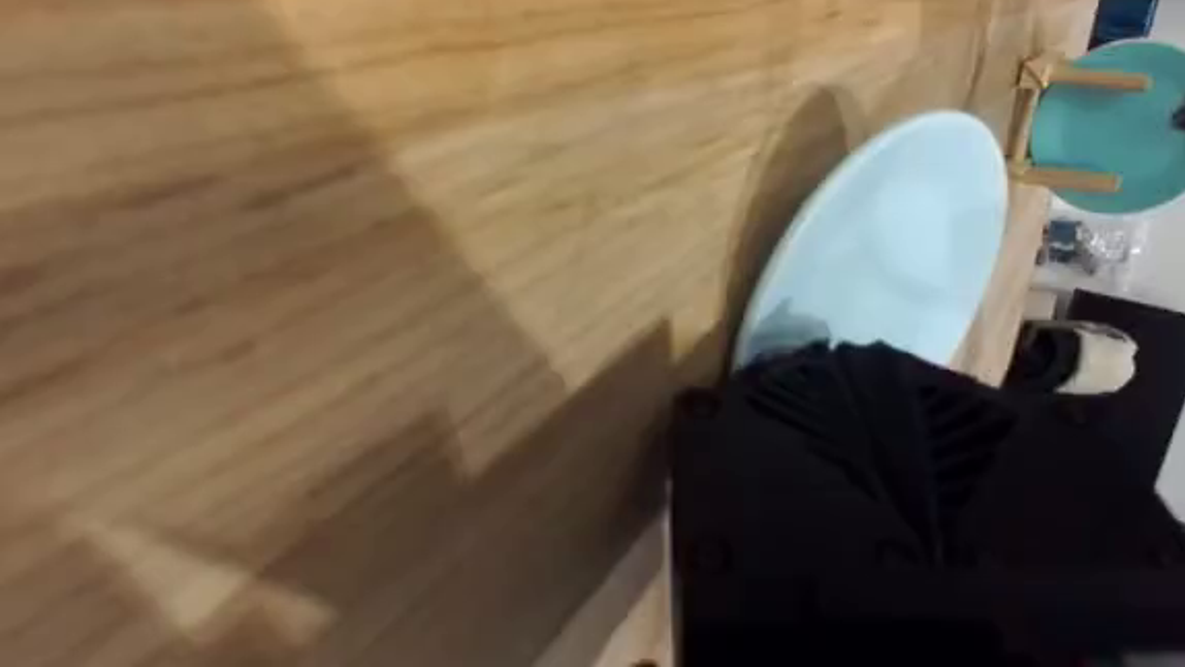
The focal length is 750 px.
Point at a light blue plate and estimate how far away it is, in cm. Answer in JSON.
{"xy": [1103, 131], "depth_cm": 51.1}
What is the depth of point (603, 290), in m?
0.131
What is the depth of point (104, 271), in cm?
6.4
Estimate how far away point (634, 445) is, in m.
0.155
